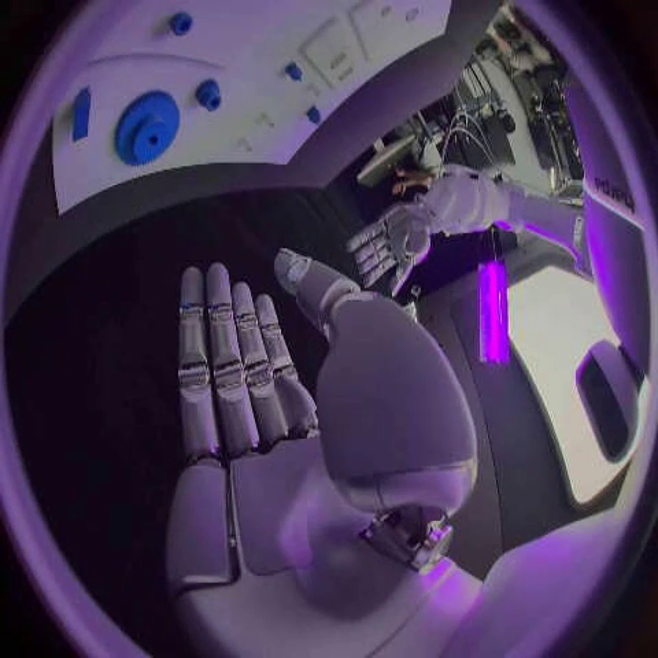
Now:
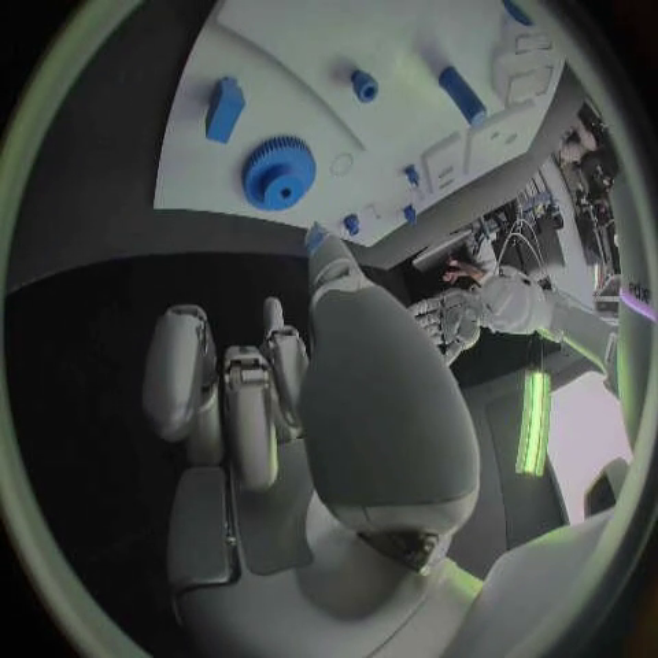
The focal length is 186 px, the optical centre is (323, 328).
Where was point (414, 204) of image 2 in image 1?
[317, 105]
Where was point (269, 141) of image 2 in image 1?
[127, 110]
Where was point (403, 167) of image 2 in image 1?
[282, 68]
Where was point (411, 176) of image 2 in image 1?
[294, 73]
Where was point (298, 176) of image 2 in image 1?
[159, 119]
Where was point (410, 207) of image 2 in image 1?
[313, 109]
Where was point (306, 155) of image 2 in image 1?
[162, 99]
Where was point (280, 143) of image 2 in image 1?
[135, 104]
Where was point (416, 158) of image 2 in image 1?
[292, 54]
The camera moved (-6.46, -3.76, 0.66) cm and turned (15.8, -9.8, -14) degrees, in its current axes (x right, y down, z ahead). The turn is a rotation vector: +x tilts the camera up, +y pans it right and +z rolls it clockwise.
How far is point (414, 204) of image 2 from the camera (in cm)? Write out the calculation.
In image 1: (317, 105)
Lens distortion: too large to triangulate
Depth: about 28.1 cm
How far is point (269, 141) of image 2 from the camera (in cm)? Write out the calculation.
In image 1: (127, 110)
Lens distortion: too large to triangulate
Depth: about 10.5 cm
